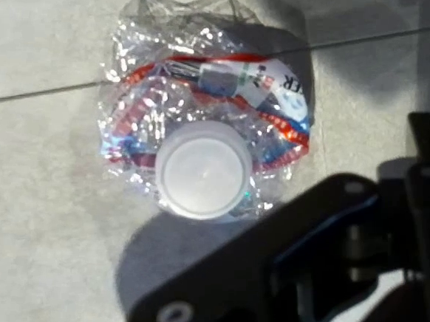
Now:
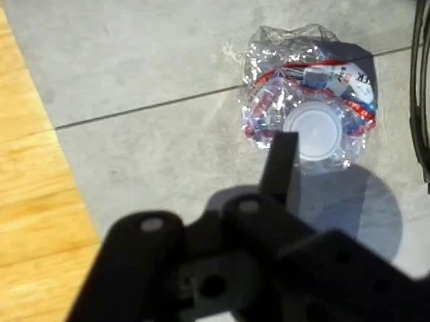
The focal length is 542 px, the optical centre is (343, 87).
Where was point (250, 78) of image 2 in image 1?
[117, 73]
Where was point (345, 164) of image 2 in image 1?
[261, 207]
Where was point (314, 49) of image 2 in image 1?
[218, 34]
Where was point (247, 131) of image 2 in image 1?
[107, 155]
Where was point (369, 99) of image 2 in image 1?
[300, 114]
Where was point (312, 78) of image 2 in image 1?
[213, 80]
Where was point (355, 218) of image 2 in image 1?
hidden
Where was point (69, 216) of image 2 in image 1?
out of view
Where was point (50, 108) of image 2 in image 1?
out of view
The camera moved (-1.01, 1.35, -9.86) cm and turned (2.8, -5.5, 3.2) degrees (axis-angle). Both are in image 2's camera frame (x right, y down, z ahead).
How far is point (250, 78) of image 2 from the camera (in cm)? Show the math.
Same point in image 1: (117, 73)
Lens distortion: small
With the camera's turn undone = (117, 73) rotated by (-2.8, 5.5, -3.2) degrees = (176, 110)
Disparity in x = 176 - 250 = -74 px
Pixels from centre = 176 - 343 = -167 px
Depth = (focal length * move right - pixels from centre * move ahead) / disparity = (542 * (-1.01) - (-167) * (-9.86)) / (-74) = (-547.42 - 1646.62) / (-74) = -2194.04 / (-74) = 29.6 cm
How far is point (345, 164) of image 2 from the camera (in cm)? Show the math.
Same point in image 1: (261, 207)
Lens distortion: small
With the camera's turn undone = (261, 207) rotated by (-2.8, 5.5, -3.2) degrees = (320, 237)
Disparity in y = 237 - 164 = 73 px
Pixels from centre = 237 - 87 = 150 px
Depth = (focal length * move down - pixels from centre * move ahead) / disparity = (542 * 1.35 - 150 * (-9.86)) / 73 = (731.7 - (-1479)) / 73 = 2210.7 / 73 = 30.3 cm
